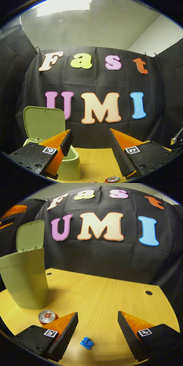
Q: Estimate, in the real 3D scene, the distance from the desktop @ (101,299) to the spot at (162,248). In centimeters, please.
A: around 64.8 centimeters
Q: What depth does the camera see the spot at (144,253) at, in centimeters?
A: around 51.1 centimeters
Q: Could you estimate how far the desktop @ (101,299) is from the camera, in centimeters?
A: around 41.6 centimeters
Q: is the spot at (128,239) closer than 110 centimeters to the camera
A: yes
